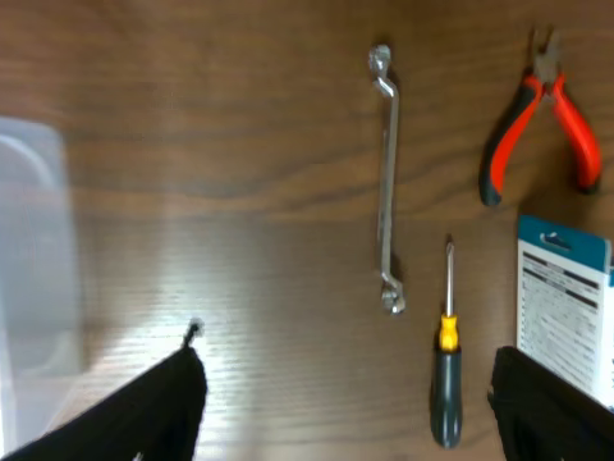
Estimate the gripper-frame move that brings the fingertips to the screwdriver at 447,398. Report lengths in inches. Digits only. Positive means right and up and forward.
Answer: [+2.7, -6.1, +5.5]
Looking at the image, how far left or right of the fingertips is the silver metal wrench at 393,296 (inches)? Digits only. Count right as positive.
Answer: +1.2
Robot, how far forward along the tool axis is the silver metal wrench at 393,296 from your fingertips (inches)? Digits only.
Answer: 6.5
